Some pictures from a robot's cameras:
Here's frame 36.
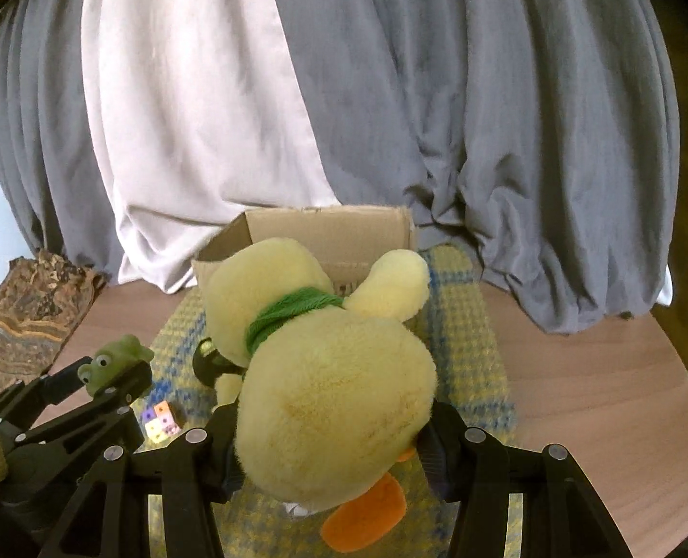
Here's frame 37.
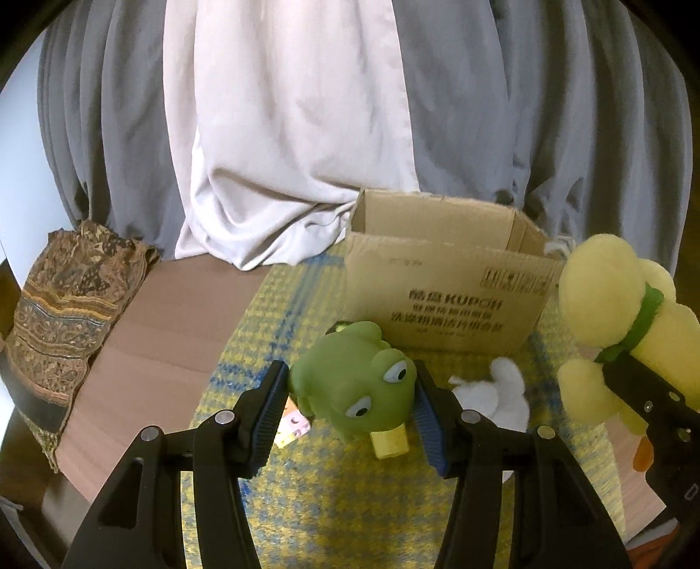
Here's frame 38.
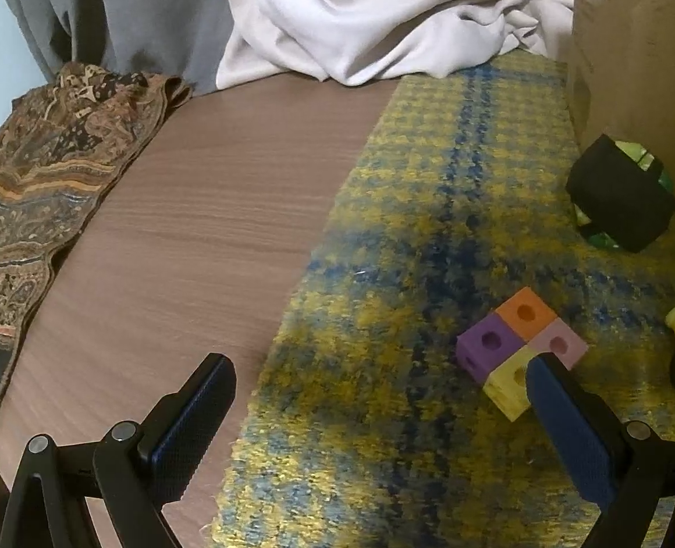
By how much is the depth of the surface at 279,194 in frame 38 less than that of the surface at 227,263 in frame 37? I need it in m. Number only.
0.261
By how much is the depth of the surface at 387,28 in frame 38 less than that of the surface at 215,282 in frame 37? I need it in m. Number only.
0.174
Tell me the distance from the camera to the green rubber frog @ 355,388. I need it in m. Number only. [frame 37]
0.089
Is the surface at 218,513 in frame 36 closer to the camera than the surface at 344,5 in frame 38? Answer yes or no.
yes
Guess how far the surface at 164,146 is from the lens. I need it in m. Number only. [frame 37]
0.453
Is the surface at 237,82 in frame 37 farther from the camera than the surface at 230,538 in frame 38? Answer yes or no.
yes
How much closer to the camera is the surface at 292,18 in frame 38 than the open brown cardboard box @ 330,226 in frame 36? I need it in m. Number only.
0.124
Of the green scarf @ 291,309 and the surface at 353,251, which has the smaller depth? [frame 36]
green scarf @ 291,309
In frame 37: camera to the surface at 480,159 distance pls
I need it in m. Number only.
0.383
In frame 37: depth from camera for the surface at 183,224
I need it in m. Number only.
0.542
